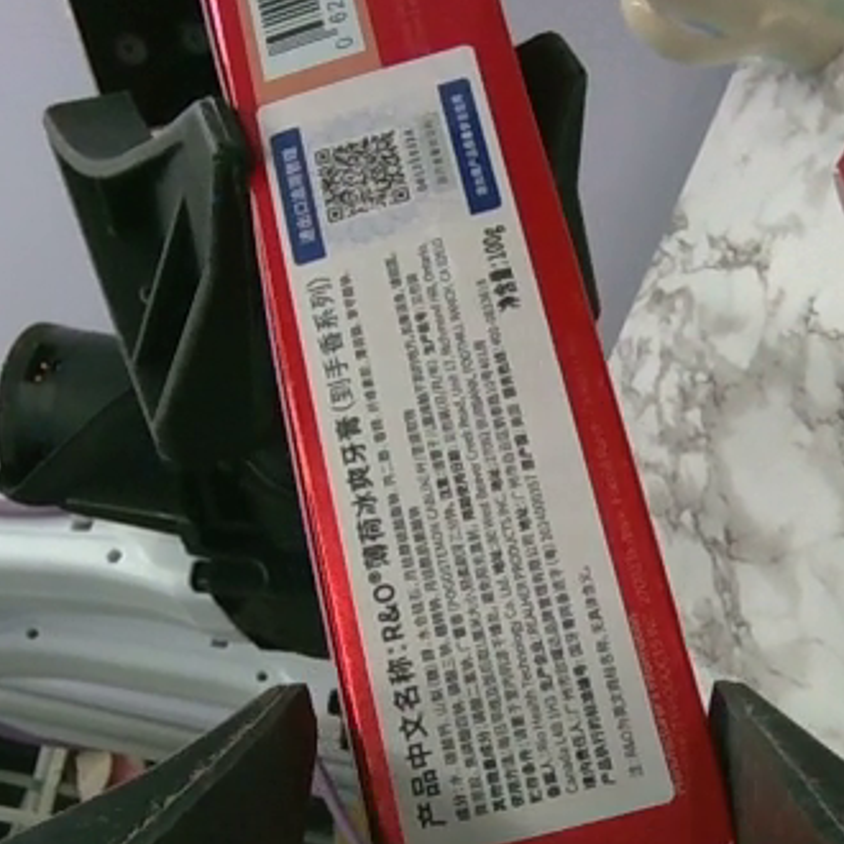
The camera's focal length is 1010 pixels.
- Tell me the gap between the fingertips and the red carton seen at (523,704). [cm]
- 2.1 cm
